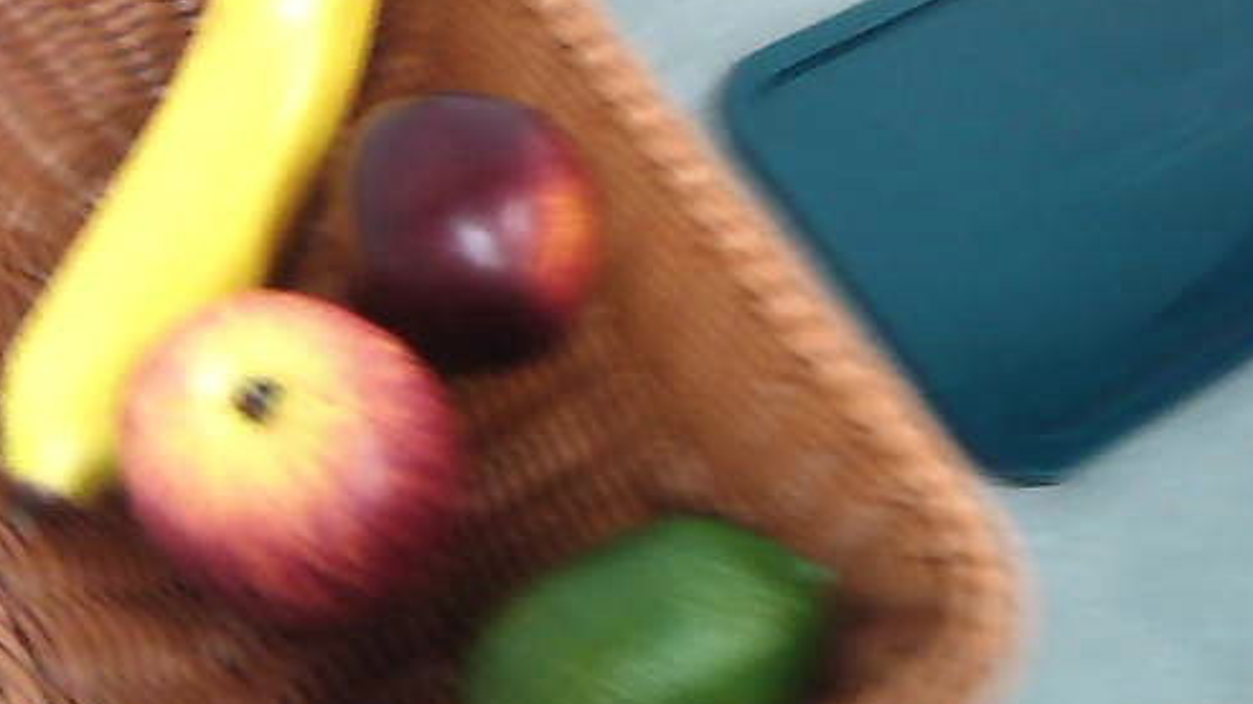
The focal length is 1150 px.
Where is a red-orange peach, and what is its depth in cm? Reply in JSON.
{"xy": [285, 446], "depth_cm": 24.5}
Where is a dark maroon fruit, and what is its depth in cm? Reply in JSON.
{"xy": [471, 217], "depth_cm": 28.0}
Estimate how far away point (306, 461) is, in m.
0.246
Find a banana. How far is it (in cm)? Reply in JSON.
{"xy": [199, 174], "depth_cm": 29.6}
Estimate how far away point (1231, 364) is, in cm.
34.1
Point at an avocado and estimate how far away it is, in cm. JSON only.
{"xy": [641, 659], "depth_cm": 24.4}
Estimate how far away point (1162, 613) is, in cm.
31.4
